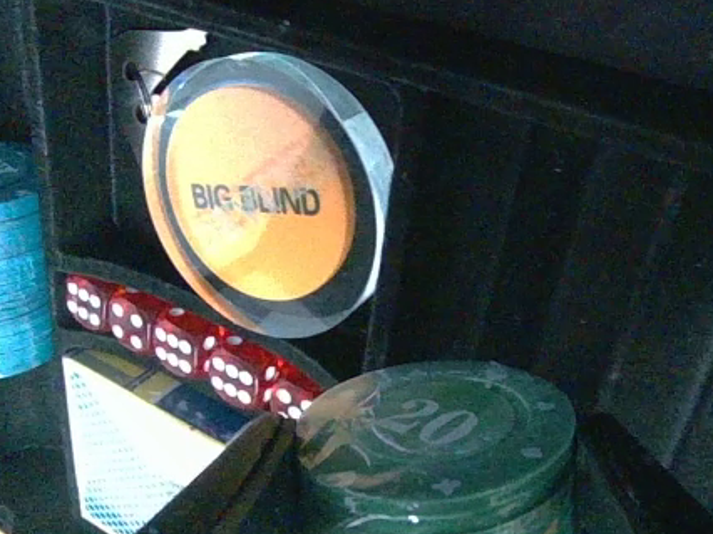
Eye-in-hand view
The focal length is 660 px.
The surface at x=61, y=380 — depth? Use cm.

approx. 20.4 centimetres

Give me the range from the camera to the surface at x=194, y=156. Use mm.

approx. 150 millimetres

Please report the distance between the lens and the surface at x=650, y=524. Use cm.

approx. 5.9 centimetres

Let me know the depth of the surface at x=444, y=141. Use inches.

approx. 4.6 inches

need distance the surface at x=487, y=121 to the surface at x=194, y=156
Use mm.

approx. 70 millimetres

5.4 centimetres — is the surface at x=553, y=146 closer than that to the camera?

no

